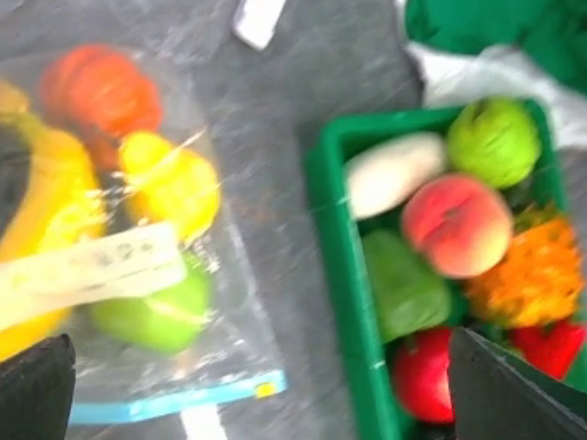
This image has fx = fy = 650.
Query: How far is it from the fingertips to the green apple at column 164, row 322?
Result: 26.6 cm
